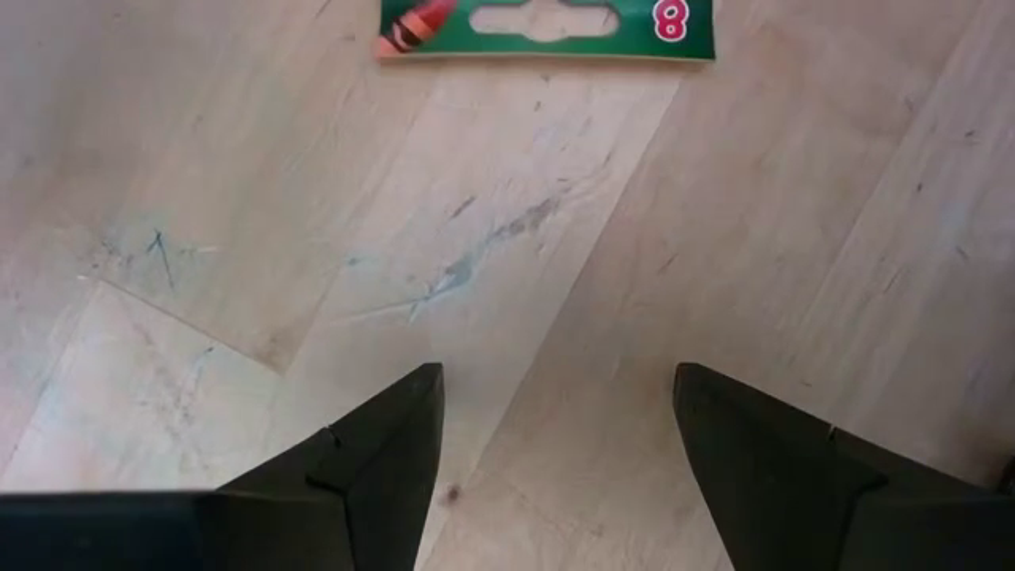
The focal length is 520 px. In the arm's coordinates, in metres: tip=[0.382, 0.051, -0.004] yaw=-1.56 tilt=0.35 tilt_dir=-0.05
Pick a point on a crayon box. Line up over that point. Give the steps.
Crayon box: pixel (544, 26)
Where the gripper would land: (559, 379)
Error right in the image ≈ -0.003 m
Error up in the image ≈ 0.074 m
Image right, in the arm's axes = (cos(yaw), sin(yaw)) = (cos(-1.56), sin(-1.56)) = (0.011, -1.000)
Image up, in the arm's axes = (-sin(yaw), cos(yaw)) = (1.000, 0.011)
Move = error right · image right + error up · image up = -0.003 · (0.011, -1.000) + 0.074 · (1.000, 0.011) = (0.074, 0.004) m
Goal = tip + move = (0.382, 0.051) + (0.074, 0.004) = (0.456, 0.055) m
Distance to move = √(0.074² + 0.004²) = 0.074 m
Lined up to begin with (within 0.02 m)? 0.074 ≥ 0.02, so no
